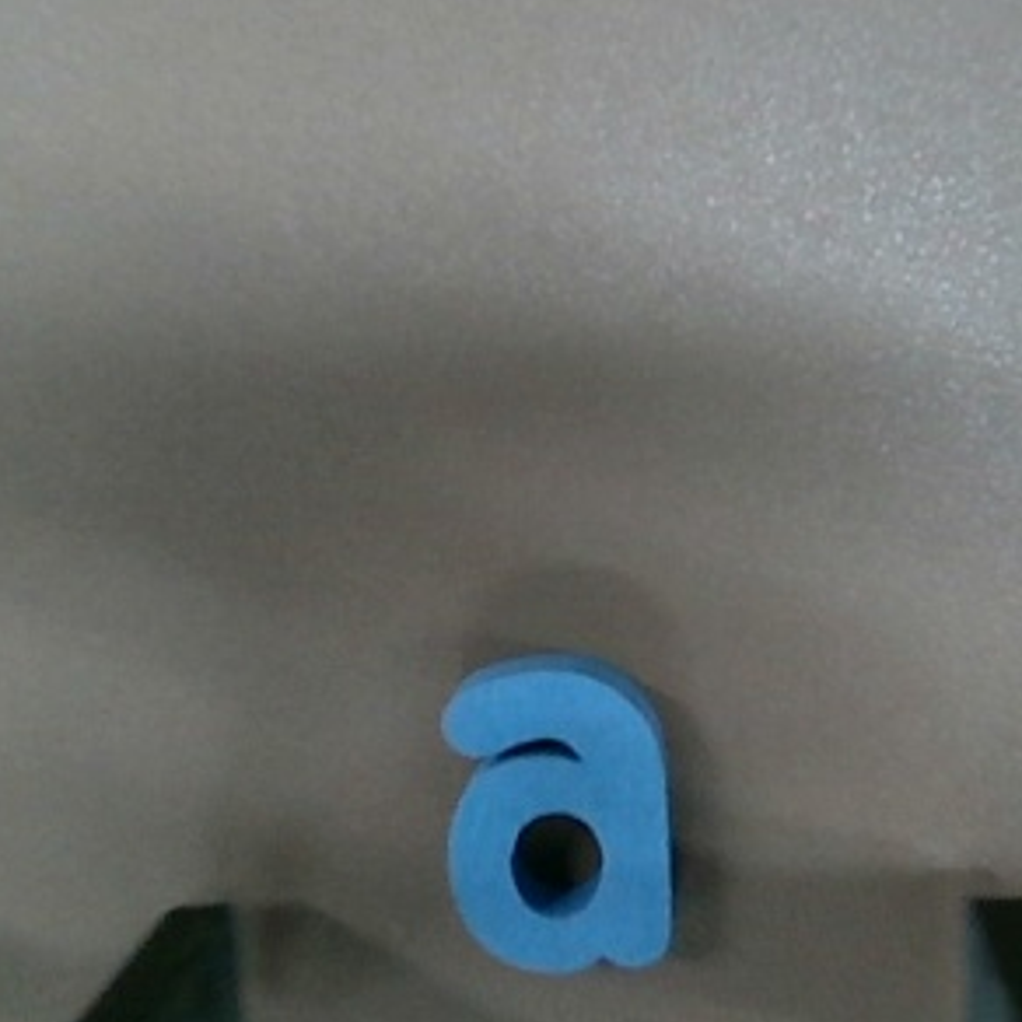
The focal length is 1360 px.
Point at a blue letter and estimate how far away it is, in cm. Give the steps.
Position in the image: (565, 733)
Edge pixels: (550, 655), (565, 970)
Apparent size = sqrt((565 - 550)**2 + (970 - 655)**2) = 315 px
Physical size ~ 3.2 cm
Distance from the camera = focal length * physical size / apparent size = 1360 * 3.2 / 315 = 13.8 cm
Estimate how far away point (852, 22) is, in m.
0.14
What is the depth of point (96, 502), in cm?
14.7
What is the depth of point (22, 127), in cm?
14.3
